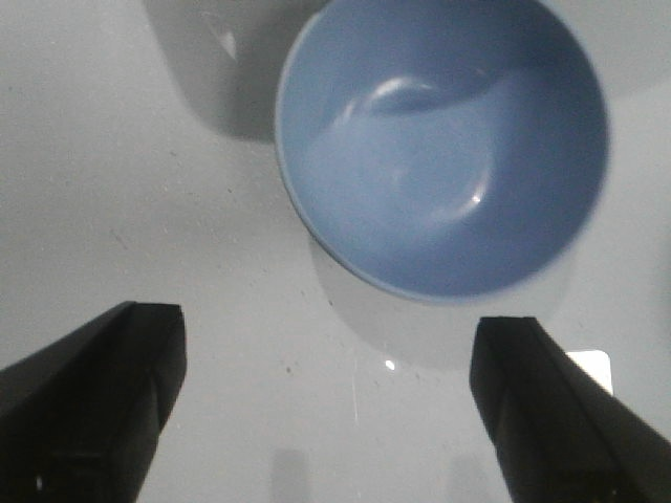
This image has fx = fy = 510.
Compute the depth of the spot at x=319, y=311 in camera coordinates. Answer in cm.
25.2 centimetres
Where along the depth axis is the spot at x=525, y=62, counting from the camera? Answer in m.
0.232 metres
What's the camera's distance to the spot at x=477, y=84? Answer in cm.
24.9 centimetres
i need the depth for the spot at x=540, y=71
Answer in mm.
229 millimetres
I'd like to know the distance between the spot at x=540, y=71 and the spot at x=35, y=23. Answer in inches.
9.7 inches
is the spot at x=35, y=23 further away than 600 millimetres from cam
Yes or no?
no
